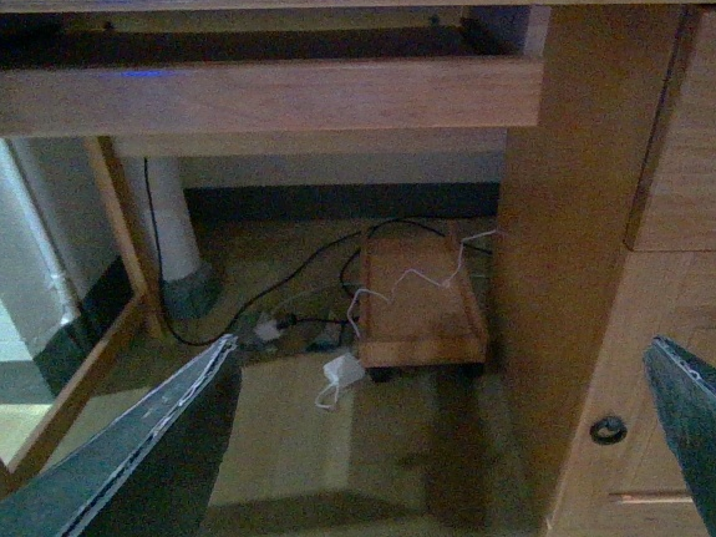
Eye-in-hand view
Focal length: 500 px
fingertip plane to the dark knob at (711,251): 299 mm
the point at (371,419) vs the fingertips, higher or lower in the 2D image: Lower
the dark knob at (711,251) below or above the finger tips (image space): Above
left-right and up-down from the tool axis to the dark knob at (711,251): Right: 268 mm and down: 154 mm
